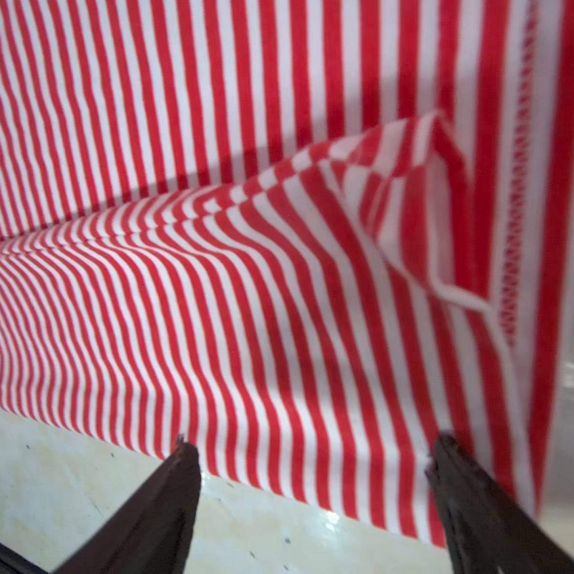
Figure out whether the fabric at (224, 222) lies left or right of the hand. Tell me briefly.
From what I can see, left.

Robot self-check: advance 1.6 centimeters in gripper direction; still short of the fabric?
Yes

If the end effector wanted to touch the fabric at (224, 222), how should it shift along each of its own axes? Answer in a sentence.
It's 3.1 centimeters left, 5.7 centimeters up and 3.7 centimeters forward in the gripper's frame.

